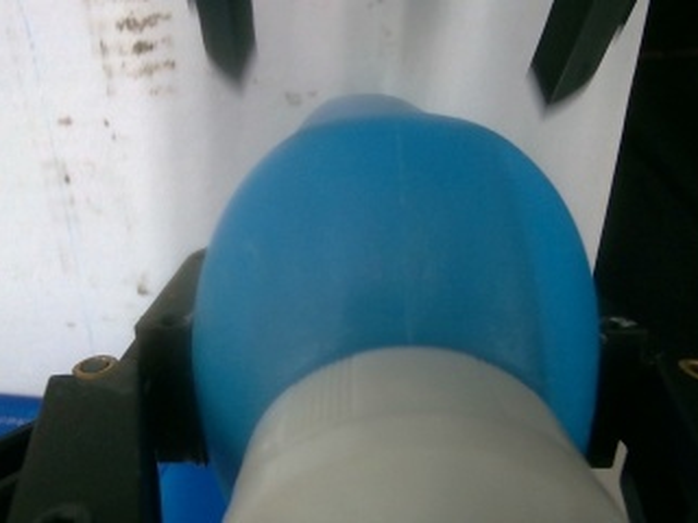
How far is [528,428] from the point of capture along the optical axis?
0.175 ft

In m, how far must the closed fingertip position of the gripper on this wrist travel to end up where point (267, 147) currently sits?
0.16

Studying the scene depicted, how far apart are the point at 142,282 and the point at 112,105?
3.98 inches

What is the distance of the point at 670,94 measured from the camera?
0.32 metres

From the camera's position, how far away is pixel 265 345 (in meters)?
0.07

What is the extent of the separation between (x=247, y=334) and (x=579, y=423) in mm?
51

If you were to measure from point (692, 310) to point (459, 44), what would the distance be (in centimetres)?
27.4

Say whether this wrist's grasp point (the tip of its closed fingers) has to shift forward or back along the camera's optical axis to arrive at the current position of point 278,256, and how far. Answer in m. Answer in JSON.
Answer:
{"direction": "back", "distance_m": 0.043}

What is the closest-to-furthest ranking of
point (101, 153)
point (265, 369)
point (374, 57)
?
point (265, 369), point (374, 57), point (101, 153)

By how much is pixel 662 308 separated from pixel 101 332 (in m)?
0.40

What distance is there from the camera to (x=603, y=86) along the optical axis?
0.764ft

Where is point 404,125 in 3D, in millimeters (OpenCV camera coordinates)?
(9, -22, 76)

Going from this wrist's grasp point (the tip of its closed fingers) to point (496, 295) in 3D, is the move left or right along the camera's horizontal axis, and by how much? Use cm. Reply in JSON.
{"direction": "right", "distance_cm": 1.8}

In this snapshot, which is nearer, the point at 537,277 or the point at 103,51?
the point at 537,277

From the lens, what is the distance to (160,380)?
7.8cm

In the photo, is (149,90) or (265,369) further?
(149,90)

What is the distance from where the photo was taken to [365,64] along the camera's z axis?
0.763ft

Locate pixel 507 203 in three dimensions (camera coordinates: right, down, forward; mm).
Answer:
(24, -9, 73)

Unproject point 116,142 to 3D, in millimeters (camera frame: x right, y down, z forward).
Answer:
(-126, -65, 249)

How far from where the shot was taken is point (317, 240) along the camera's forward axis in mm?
70

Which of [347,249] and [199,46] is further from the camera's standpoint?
[199,46]

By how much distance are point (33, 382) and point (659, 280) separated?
447mm

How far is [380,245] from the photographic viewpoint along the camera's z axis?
6.9 centimetres

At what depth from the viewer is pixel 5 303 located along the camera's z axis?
28.7cm

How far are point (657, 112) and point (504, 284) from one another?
1.105ft

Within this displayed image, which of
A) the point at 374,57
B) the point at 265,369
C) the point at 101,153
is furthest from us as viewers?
the point at 101,153

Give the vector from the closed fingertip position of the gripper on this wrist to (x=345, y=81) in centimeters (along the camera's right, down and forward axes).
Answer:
(-0.5, -9.7, 12.2)
